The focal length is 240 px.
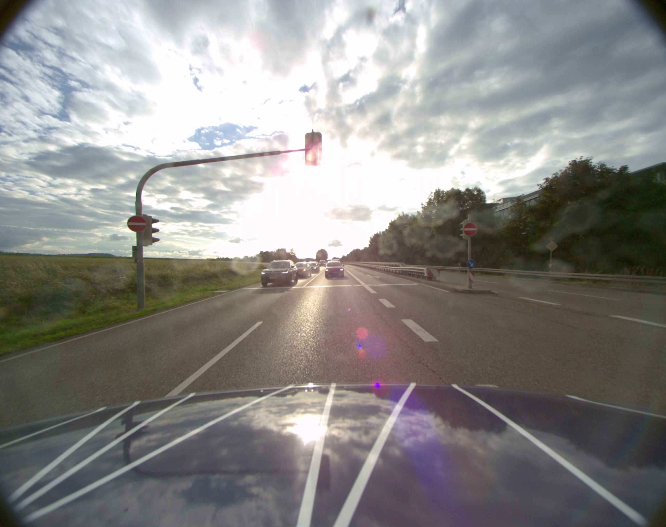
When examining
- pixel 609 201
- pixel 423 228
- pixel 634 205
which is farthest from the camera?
pixel 423 228

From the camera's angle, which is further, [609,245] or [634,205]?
[609,245]

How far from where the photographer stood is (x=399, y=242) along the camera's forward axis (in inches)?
2302

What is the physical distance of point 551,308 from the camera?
24.5ft

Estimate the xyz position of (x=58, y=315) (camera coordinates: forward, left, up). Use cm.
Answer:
(839, 973, -183)

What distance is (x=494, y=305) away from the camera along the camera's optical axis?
7946mm

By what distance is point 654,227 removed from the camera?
1340 cm

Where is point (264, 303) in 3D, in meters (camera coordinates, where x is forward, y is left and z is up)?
(9.50, 2.74, -1.61)

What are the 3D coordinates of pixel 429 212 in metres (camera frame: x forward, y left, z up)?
(40.37, -16.66, 8.71)

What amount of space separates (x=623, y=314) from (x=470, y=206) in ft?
94.6

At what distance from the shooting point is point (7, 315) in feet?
23.7

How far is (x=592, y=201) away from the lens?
1544 centimetres

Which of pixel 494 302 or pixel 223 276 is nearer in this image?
pixel 494 302

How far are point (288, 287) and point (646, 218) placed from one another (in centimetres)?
2135

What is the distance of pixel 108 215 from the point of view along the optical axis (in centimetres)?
798

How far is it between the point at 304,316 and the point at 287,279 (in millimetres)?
7842

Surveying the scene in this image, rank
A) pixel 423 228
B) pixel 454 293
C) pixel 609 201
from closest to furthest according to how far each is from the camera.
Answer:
pixel 454 293 → pixel 609 201 → pixel 423 228

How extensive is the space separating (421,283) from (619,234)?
42.3ft

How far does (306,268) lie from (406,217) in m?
45.4

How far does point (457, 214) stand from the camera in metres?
32.9

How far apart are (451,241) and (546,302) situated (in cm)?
2700

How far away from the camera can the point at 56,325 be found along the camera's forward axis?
7.79 meters

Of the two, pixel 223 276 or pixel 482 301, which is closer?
pixel 482 301
